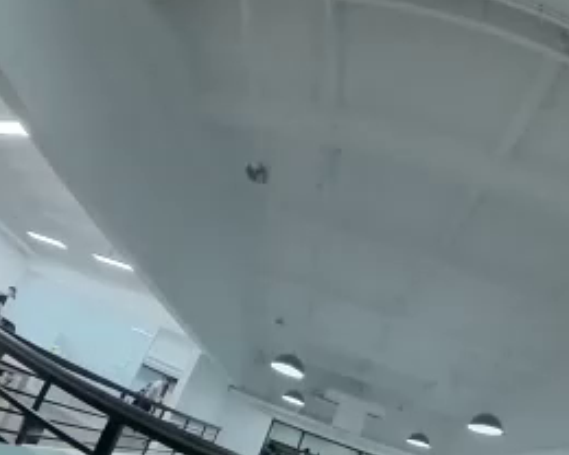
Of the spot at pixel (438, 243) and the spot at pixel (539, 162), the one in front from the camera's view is the spot at pixel (539, 162).
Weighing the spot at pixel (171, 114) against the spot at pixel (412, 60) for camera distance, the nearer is the spot at pixel (412, 60).
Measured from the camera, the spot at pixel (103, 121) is 2.5 m away.
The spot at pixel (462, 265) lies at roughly 3.3 m from the camera.
